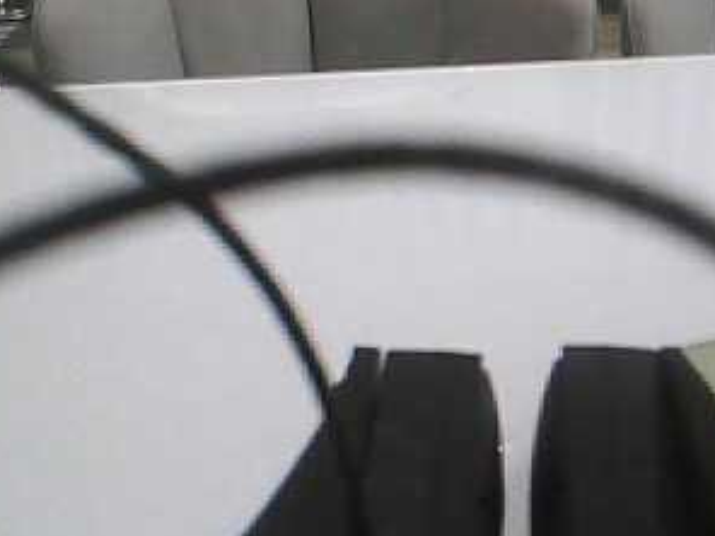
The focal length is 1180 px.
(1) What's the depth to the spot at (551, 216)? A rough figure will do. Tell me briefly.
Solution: Maybe 25 inches.
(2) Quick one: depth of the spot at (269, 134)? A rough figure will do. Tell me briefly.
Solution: The depth is 31 inches.
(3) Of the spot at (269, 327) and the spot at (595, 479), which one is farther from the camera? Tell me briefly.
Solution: The spot at (269, 327), I'd say.
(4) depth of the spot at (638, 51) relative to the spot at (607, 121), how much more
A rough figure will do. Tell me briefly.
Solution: It's 12 inches deeper.
